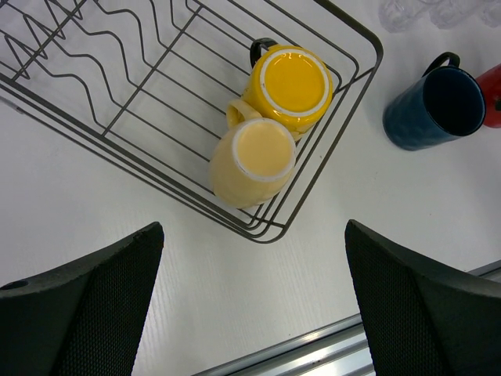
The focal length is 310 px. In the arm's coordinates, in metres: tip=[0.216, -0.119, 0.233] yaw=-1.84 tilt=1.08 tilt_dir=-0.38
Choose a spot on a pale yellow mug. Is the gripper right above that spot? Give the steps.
Pale yellow mug: at (251, 166)
Where the gripper would land: (215, 240)
Offset right in the image ≈ 0.019 m
Offset up in the image ≈ 0.056 m
Image right, in the arm's axes = (cos(yaw), sin(yaw)) = (cos(-1.84), sin(-1.84)) = (-0.266, -0.964)
Image up, in the arm's axes = (-sin(yaw), cos(yaw)) = (0.964, -0.266)
Move = offset right · image right + offset up · image up = 0.019 · (-0.266, -0.964) + 0.056 · (0.964, -0.266) = (0.049, -0.033) m
Goal = tip + move = (0.216, -0.119) + (0.049, -0.033) = (0.265, -0.152) m
Distance to move = √(0.049² + (-0.033)²) = 0.059 m
Lined up (within 0.02 m)? 0.059 ≥ 0.02, so no
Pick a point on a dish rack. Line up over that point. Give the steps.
Dish rack: at (133, 78)
Where the gripper would land: (215, 240)
Offset right in the image ≈ -0.104 m
Offset up in the image ≈ 0.192 m
Image right, in the arm's axes = (cos(yaw), sin(yaw)) = (cos(-1.84), sin(-1.84)) = (-0.266, -0.964)
Image up, in the arm's axes = (-sin(yaw), cos(yaw)) = (0.964, -0.266)
Move = offset right · image right + offset up · image up = -0.104 · (-0.266, -0.964) + 0.192 · (0.964, -0.266) = (0.213, 0.049) m
Goal = tip + move = (0.216, -0.119) + (0.213, 0.049) = (0.429, -0.070) m
Distance to move = √(0.213² + 0.049²) = 0.219 m
Already lined up (within 0.02 m)? 0.219 ≥ 0.02, so no
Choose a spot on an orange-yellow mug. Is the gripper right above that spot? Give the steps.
Orange-yellow mug: at (290, 85)
Where the gripper would land: (215, 240)
Offset right in the image ≈ 0.059 m
Offset up in the image ≈ 0.143 m
Image right, in the arm's axes = (cos(yaw), sin(yaw)) = (cos(-1.84), sin(-1.84)) = (-0.266, -0.964)
Image up, in the arm's axes = (-sin(yaw), cos(yaw)) = (0.964, -0.266)
Move = offset right · image right + offset up · image up = 0.059 · (-0.266, -0.964) + 0.143 · (0.964, -0.266) = (0.122, -0.095) m
Goal = tip + move = (0.216, -0.119) + (0.122, -0.095) = (0.338, -0.214) m
Distance to move = √(0.122² + (-0.095)²) = 0.155 m
Lined up (within 0.02 m)? 0.155 ≥ 0.02, so no
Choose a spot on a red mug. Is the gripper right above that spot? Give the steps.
Red mug: at (489, 81)
Where the gripper would land: (215, 240)
Offset right in the image ≈ 0.363 m
Offset up in the image ≈ 0.211 m
Image right, in the arm's axes = (cos(yaw), sin(yaw)) = (cos(-1.84), sin(-1.84)) = (-0.266, -0.964)
Image up, in the arm's axes = (-sin(yaw), cos(yaw)) = (0.964, -0.266)
Move = offset right · image right + offset up · image up = 0.363 · (-0.266, -0.964) + 0.211 · (0.964, -0.266) = (0.107, -0.406) m
Goal = tip + move = (0.216, -0.119) + (0.107, -0.406) = (0.323, -0.525) m
Distance to move = √(0.107² + (-0.406)²) = 0.420 m
Lined up (within 0.02 m)? 0.420 ≥ 0.02, so no
